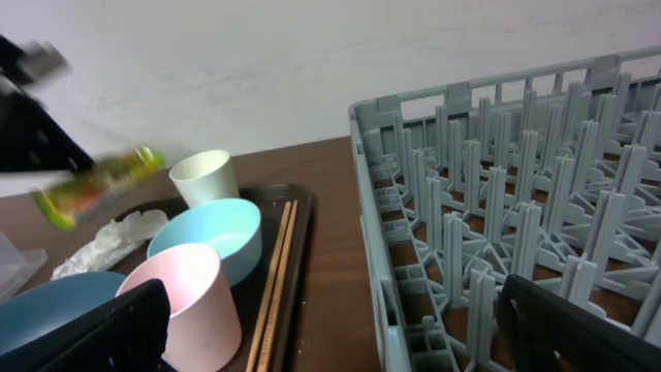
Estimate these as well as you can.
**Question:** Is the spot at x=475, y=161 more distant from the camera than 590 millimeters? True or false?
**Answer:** False.

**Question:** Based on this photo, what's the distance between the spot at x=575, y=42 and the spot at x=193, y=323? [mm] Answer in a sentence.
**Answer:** They're about 657 millimeters apart.

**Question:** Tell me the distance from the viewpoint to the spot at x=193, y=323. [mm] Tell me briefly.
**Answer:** Roughly 216 millimeters from the viewpoint.

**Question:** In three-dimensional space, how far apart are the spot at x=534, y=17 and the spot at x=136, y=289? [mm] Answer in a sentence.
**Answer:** My estimate is 633 millimeters.

